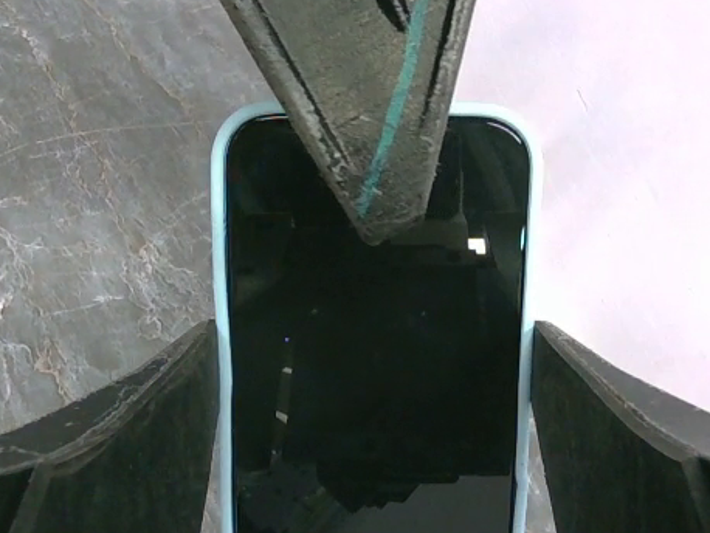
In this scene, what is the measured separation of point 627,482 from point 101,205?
254 millimetres

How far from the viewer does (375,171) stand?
0.107m

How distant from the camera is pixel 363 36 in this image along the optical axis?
100 millimetres

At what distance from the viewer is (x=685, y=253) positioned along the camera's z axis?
0.402 metres

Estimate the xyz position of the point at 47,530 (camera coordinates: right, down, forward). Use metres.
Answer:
(-0.035, 0.030, 0.071)

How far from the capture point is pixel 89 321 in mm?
253

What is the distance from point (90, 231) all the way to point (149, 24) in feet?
0.474

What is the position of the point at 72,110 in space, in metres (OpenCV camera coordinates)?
(-0.134, -0.074, 0.292)

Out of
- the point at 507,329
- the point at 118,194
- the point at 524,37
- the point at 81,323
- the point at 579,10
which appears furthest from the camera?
the point at 524,37

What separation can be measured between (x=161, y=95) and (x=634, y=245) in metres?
0.328

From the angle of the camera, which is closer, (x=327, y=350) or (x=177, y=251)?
(x=327, y=350)

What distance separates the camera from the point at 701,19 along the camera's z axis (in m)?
0.371

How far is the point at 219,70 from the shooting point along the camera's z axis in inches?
14.38

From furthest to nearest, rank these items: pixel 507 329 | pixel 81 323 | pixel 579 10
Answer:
pixel 579 10 > pixel 81 323 > pixel 507 329

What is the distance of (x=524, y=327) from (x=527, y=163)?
0.122 ft

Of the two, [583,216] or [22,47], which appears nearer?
[22,47]

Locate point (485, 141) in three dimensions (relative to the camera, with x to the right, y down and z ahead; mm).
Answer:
(29, -28, 133)

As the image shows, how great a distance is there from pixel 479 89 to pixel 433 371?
0.394 metres

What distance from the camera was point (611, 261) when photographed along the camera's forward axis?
1.436 ft

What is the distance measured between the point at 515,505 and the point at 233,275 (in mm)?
86

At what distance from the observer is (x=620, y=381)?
105 millimetres

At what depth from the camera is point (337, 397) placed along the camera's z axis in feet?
0.460

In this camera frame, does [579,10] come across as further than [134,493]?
Yes
